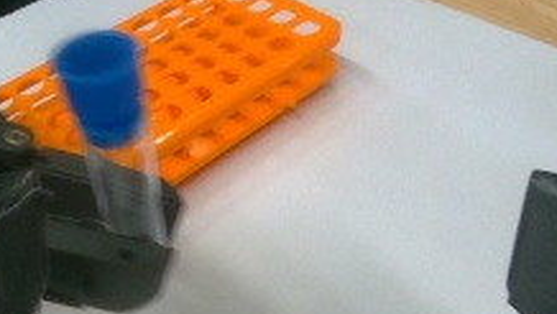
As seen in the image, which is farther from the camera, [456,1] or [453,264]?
[456,1]

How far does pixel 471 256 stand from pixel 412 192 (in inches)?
1.93

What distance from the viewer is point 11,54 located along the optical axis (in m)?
0.46

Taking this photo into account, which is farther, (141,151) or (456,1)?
(456,1)

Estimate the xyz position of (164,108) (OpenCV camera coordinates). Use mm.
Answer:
(-67, -28, 319)

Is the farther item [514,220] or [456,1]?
[456,1]

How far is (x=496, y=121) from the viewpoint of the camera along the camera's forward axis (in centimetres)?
35.9

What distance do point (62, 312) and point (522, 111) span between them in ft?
0.98

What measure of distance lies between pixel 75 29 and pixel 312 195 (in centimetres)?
28.4

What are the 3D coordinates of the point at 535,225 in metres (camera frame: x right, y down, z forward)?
(0.038, 0.010, 0.087)

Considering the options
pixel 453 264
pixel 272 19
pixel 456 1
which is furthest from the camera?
pixel 456 1

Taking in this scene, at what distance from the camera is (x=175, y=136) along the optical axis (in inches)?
11.90

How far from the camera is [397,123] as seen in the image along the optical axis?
14.27 inches

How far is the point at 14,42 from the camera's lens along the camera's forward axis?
468mm

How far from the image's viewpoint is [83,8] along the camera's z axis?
19.68 inches

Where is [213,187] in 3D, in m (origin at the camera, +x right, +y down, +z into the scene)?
(-0.040, 0.019, 0.334)

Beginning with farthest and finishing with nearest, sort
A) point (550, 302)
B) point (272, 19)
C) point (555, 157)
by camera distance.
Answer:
point (272, 19)
point (555, 157)
point (550, 302)

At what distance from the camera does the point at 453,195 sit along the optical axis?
31.8 cm

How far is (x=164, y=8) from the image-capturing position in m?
0.40

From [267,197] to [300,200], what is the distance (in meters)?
0.02

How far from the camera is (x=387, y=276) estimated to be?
0.28m

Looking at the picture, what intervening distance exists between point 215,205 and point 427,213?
0.388 feet

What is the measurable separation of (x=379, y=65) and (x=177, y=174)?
0.572 ft
